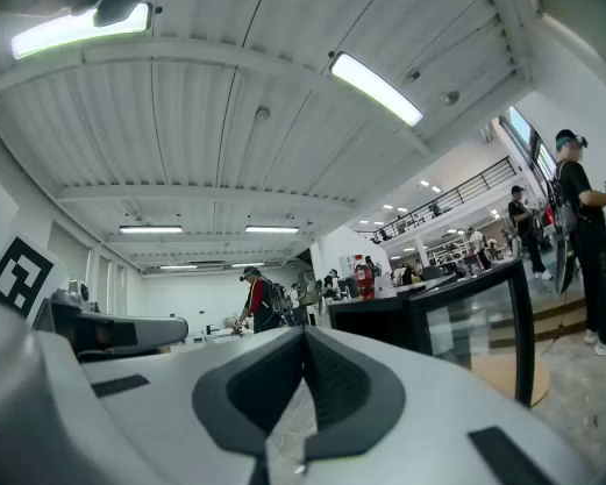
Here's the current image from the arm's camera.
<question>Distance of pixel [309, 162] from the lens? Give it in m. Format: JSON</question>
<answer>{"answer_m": 2.41}</answer>
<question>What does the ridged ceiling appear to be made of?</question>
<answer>Corrugated metal</answer>
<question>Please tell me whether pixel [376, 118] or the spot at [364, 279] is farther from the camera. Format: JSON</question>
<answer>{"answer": "pixel [376, 118]"}</answer>
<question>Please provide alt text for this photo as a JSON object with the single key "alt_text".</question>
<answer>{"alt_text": "Wide-angle view past a gripper's dark jaws into a bright indoor hall where several people are standing."}</answer>
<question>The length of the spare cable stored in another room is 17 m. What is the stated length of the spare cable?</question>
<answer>The stated length of the spare cable is 17 m.</answer>
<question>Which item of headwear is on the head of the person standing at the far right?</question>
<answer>A cap is on the head of the person at the far right.</answer>
